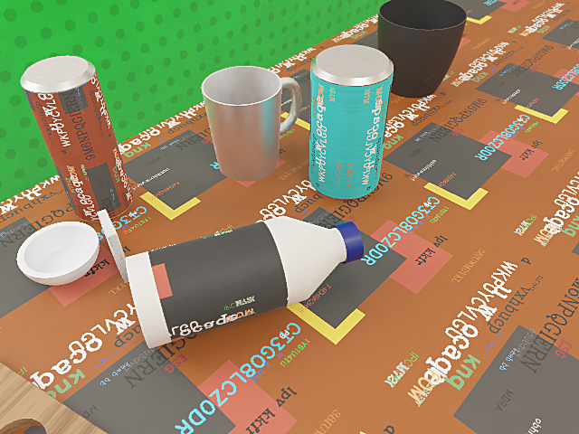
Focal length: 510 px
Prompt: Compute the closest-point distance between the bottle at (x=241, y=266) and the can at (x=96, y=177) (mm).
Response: 93

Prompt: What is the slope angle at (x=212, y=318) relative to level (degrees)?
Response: 90

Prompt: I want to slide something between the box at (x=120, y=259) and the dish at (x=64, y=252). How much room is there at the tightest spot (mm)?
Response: 8

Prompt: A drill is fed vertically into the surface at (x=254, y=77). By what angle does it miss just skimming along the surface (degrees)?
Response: 3

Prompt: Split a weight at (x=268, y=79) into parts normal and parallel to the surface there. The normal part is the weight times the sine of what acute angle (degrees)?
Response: 3

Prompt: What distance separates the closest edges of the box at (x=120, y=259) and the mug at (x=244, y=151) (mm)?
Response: 125

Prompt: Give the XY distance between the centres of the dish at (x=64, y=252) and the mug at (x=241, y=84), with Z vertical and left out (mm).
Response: 195

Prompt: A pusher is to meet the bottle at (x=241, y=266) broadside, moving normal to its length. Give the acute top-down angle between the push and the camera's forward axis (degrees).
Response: 20

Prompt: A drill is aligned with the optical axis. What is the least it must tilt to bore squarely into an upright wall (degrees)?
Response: 43

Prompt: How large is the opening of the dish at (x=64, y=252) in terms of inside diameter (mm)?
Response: 51

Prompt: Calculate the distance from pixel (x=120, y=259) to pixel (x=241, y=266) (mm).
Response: 106

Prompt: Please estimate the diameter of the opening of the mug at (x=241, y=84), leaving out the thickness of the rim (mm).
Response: 68

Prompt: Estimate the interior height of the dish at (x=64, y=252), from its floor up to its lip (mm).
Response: 17

